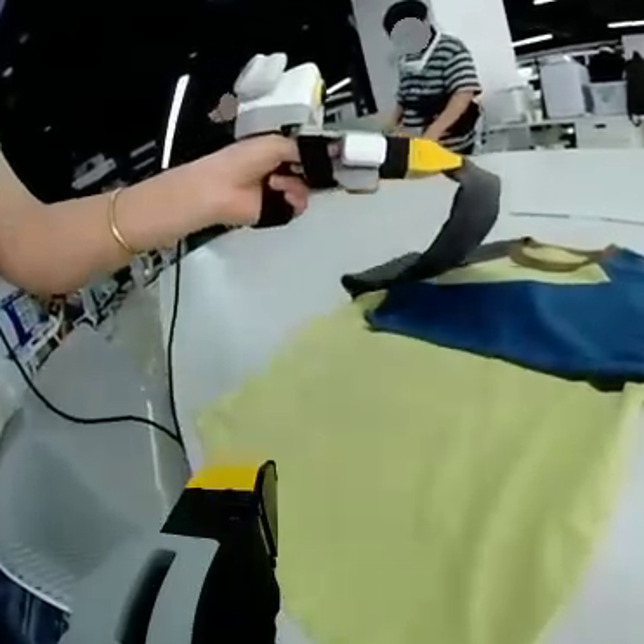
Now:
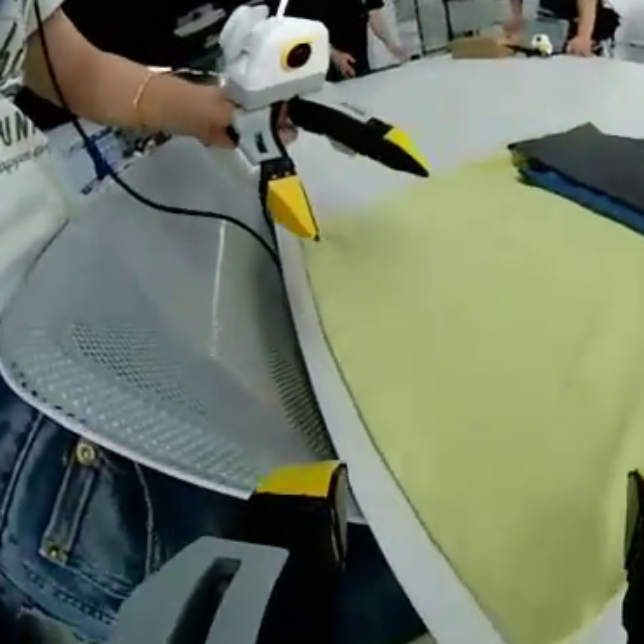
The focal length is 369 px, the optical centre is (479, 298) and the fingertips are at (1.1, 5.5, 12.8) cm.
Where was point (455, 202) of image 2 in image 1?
[308, 366]
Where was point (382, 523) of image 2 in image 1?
out of view
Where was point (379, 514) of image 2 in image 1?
out of view
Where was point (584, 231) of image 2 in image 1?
[423, 367]
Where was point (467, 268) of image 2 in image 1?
[321, 432]
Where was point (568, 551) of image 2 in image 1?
out of view
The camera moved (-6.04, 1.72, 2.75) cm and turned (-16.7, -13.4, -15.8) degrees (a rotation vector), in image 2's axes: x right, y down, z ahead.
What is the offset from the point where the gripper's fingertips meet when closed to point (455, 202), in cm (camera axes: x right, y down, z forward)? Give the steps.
In image 1: (308, 366)
Lens distortion: too large to triangulate
Depth by eye ≈ 33.3 cm
Right of the camera ≈ -2.2 cm
Down from the camera ≈ -8.9 cm
Offset = (right, down, depth) - fingertips = (-2.2, -8.9, 33.3) - (1.1, 5.5, 12.8) = (-3.3, -14.4, 20.5) cm
Between the fingers? no
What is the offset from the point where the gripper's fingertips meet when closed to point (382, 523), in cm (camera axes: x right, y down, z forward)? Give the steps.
In image 1: out of view, so can't triangulate
Depth by eye ≈ 14.0 cm
Right of the camera ≈ -4.4 cm
Down from the camera ≈ 10.1 cm
Offset = (right, down, depth) - fingertips = (-4.4, 10.1, 14.0) - (1.1, 5.5, 12.8) = (-5.5, 4.6, 1.2) cm
Between the fingers? no
